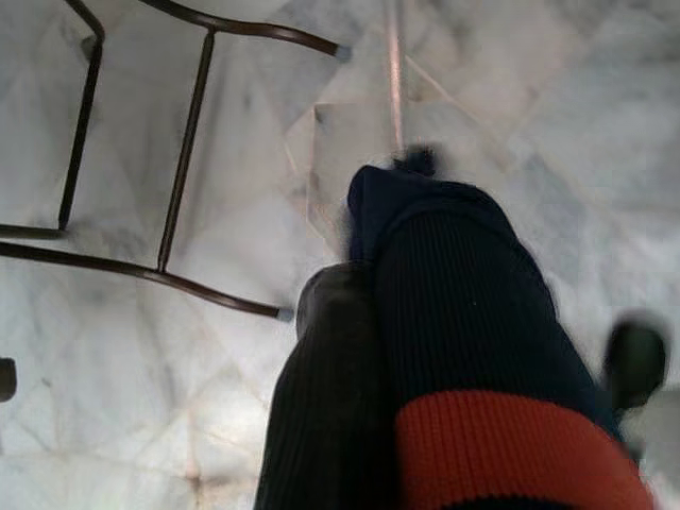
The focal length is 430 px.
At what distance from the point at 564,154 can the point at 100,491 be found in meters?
1.06

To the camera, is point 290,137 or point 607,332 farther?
point 290,137

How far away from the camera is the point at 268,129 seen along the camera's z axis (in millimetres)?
752

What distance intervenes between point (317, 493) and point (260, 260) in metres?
0.70

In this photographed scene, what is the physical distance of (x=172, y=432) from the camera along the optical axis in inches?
31.97

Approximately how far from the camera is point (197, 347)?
79.7cm

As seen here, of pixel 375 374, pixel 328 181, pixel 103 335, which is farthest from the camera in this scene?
pixel 103 335

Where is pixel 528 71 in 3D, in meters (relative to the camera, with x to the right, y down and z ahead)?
(0.258, -0.267, 0.618)

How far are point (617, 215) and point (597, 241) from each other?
43 millimetres

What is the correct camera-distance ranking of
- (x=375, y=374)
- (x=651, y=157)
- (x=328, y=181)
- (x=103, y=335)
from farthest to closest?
(x=103, y=335)
(x=328, y=181)
(x=651, y=157)
(x=375, y=374)

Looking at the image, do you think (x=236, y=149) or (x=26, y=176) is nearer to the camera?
(x=236, y=149)

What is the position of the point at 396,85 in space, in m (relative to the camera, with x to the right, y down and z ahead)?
(0.074, -0.268, 0.674)

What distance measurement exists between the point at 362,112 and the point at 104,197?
1.889ft

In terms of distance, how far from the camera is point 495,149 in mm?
628

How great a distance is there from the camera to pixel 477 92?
0.64 metres

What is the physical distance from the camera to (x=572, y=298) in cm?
59.5

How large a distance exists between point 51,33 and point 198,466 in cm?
98.5

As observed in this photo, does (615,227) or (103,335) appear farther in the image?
(103,335)

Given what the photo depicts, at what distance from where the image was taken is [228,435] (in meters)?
0.77

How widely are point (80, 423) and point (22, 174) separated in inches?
22.63

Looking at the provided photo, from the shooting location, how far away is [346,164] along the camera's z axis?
0.70m

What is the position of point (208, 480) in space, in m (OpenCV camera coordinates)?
(-0.257, 0.409, 0.778)

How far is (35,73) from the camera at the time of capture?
3.176 feet
